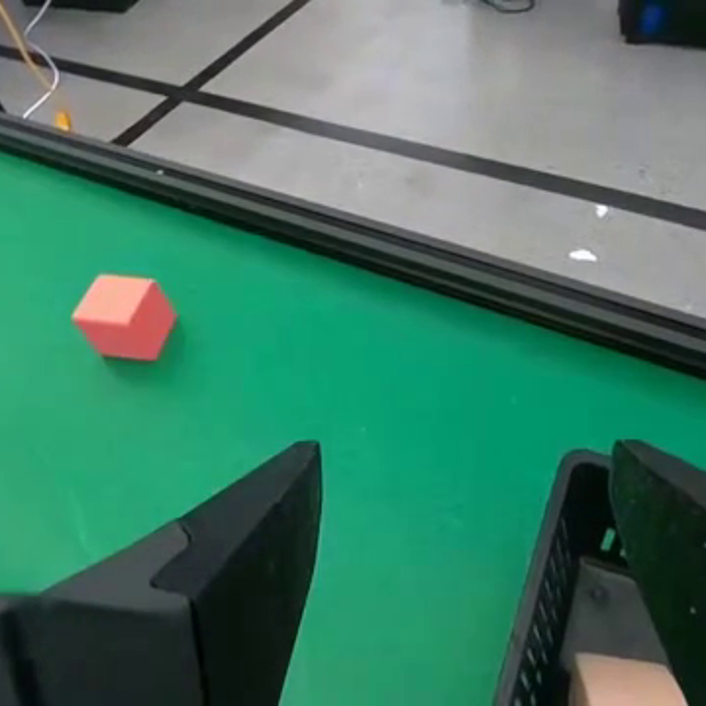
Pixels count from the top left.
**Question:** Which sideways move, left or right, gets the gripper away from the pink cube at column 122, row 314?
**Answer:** Right

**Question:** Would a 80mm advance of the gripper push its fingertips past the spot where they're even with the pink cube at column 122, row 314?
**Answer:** No

